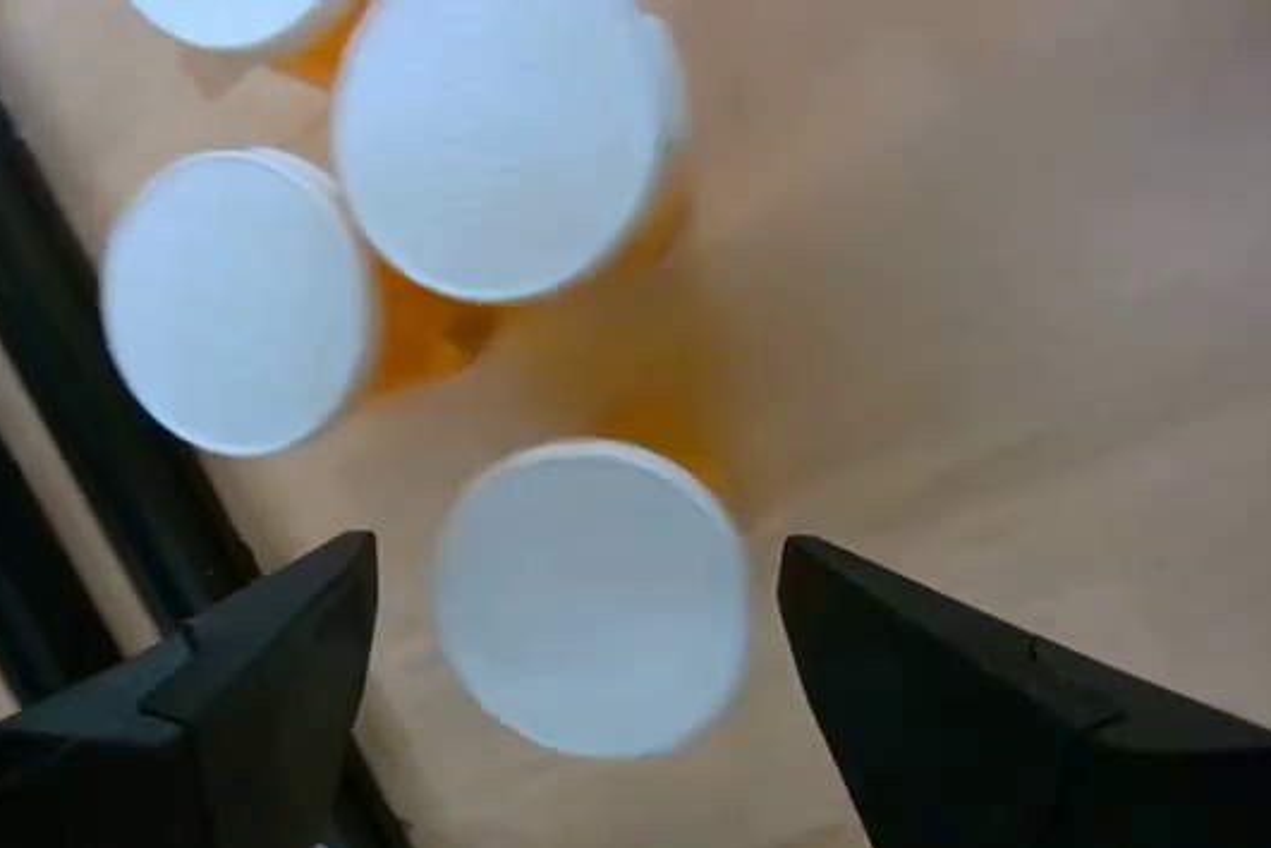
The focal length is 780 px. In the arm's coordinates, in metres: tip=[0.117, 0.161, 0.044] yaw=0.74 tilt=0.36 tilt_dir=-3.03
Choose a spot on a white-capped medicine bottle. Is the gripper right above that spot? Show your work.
White-capped medicine bottle: at (590, 595)
Where the gripper would land: (595, 573)
Offset right in the image ≈ -0.001 m
Offset up in the image ≈ -0.002 m
Image right, in the arm's axes = (cos(yaw), sin(yaw)) = (cos(0.74), sin(0.74)) = (0.738, 0.674)
Image up, in the arm's axes = (-sin(yaw), cos(yaw)) = (-0.674, 0.738)
Move = offset right × image right + offset up × image up = -0.001 × (0.738, 0.674) + (-0.002) × (-0.674, 0.738) = (0.001, -0.002) m
New position = tip + move = (0.117, 0.161) + (0.001, -0.002) = (0.118, 0.159) m
Distance to move = √(0.001² + (-0.002)²) = 0.002 m
Lined up (within 0.02 m)? 0.002 < 0.02, so yes
